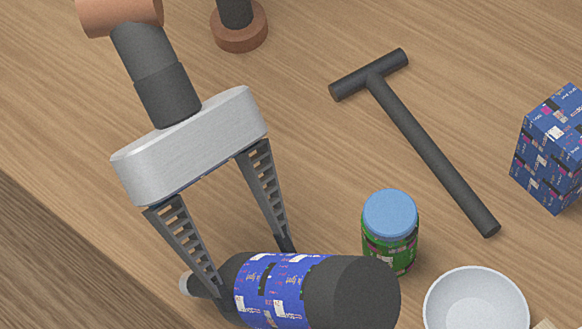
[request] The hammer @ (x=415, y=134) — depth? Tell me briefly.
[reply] It's about 39.7 inches away.
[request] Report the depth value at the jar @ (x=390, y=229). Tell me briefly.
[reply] I'd estimate 33.3 inches.
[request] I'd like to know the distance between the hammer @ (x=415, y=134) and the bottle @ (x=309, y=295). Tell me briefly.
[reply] Somewhere around 15.3 inches.
